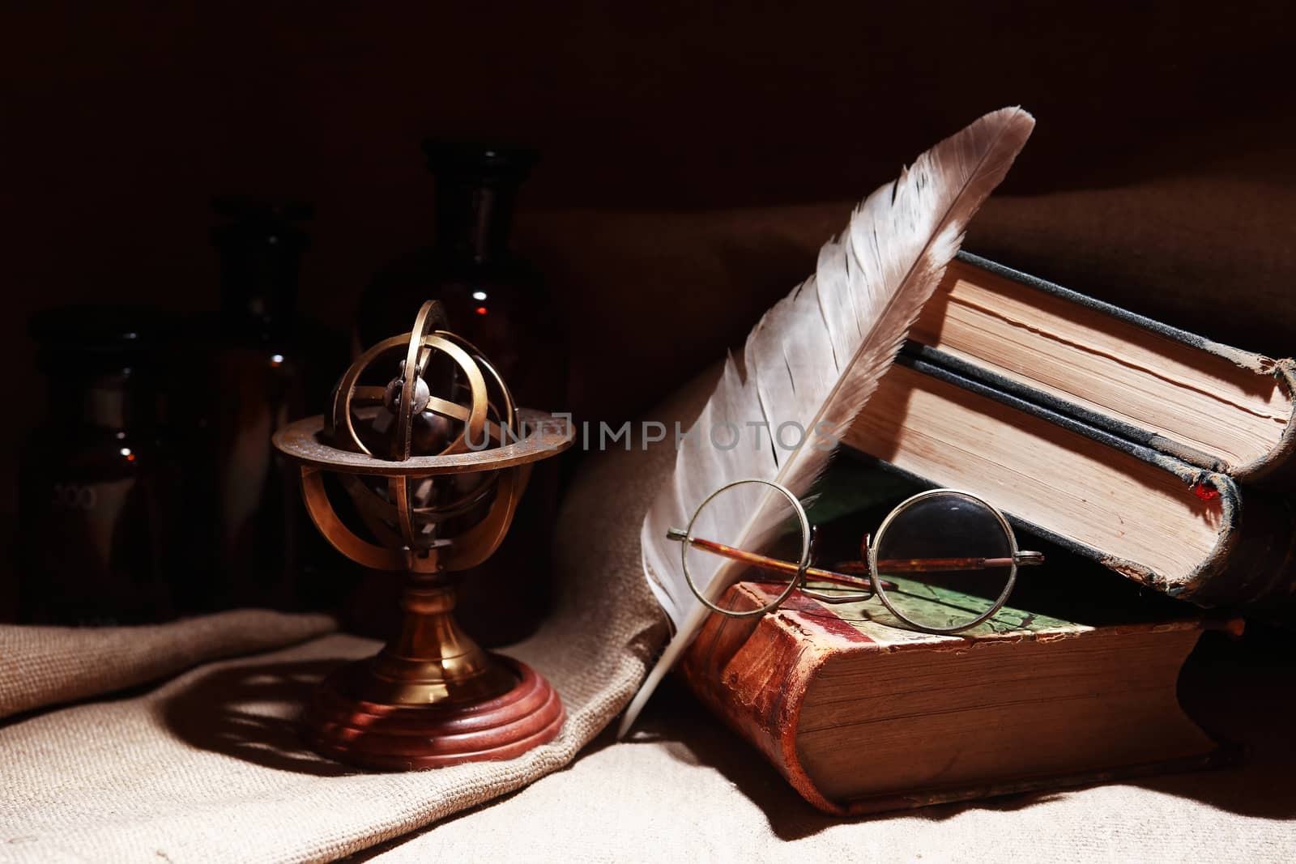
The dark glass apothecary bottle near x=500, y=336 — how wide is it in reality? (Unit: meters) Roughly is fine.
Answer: roughly 0.07 m
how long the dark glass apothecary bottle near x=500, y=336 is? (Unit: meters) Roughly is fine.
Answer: It's about 0.17 m long.
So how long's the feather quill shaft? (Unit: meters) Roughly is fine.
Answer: Roughly 0.24 m.
